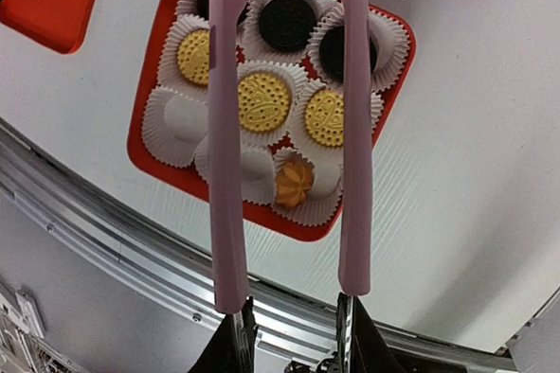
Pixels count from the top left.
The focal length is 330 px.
Which vertical image direction should the gripper follow to line up with the golden cookie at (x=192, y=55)? Return JSON.
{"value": "up"}

Answer with one object name: which is closer to the gripper's fingertips, the paper cup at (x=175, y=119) or the tray at (x=186, y=179)? Return JSON.
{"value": "tray"}

In the frame, are the jaws right or left of the golden cookie? Return JSON.
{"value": "right"}

If the gripper moves 300 mm straight forward, do its fingertips undershoot the position level with the golden cookie? Return JSON.
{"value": false}

